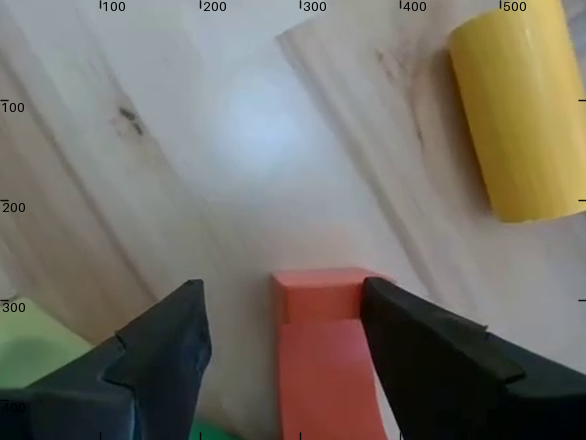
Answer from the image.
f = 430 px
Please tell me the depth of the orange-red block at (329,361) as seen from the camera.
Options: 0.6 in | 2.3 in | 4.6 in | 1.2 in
4.6 in
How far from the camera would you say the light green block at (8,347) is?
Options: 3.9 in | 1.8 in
3.9 in
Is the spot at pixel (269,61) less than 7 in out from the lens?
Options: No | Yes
Yes
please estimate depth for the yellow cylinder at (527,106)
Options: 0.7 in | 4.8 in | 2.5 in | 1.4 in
4.8 in
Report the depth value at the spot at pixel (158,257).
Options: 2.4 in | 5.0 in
5.0 in
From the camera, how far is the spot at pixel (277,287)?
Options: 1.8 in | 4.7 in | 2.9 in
4.7 in
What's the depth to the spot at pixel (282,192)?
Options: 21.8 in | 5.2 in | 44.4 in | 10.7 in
5.2 in
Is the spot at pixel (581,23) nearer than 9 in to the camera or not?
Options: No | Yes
Yes
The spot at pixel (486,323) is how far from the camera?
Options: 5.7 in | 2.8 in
5.7 in
